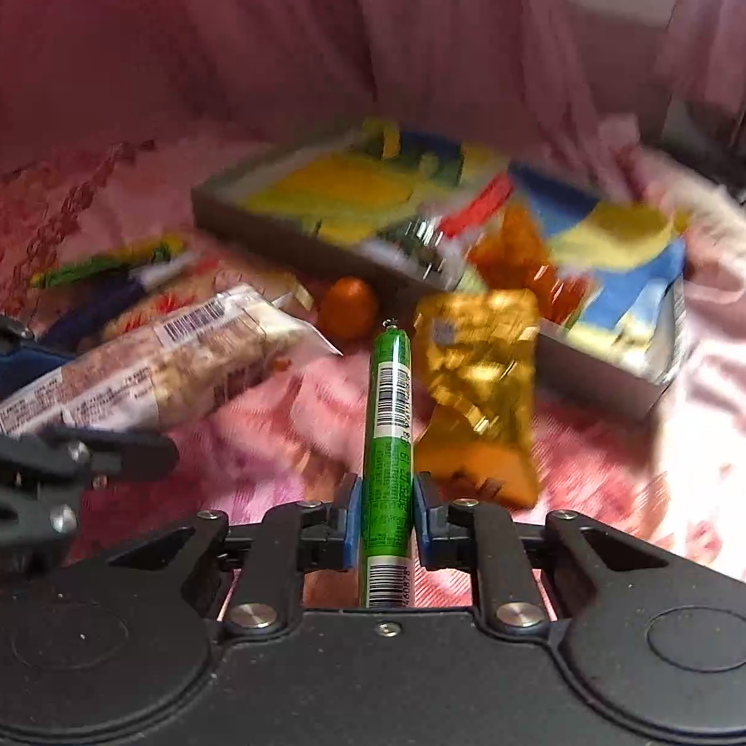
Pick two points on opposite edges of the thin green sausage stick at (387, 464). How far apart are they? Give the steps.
True span ≈ 1.5 cm
Edges: (364, 464), (412, 465)
Apparent span = √((412 − 364)² + (465 − 464)²) = 48 px
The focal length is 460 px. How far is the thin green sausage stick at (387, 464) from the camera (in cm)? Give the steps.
Depth = focal length × true span ÷ apparent span = 460 × 1.5 ÷ 48 = 14.4 cm
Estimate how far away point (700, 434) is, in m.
0.23
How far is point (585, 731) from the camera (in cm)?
3.5
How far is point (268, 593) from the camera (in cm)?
6.2
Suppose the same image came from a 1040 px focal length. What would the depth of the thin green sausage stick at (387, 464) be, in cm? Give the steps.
Depth = focal length × true span ÷ apparent span = 1040 × 1.5 ÷ 48 = 32.5 cm
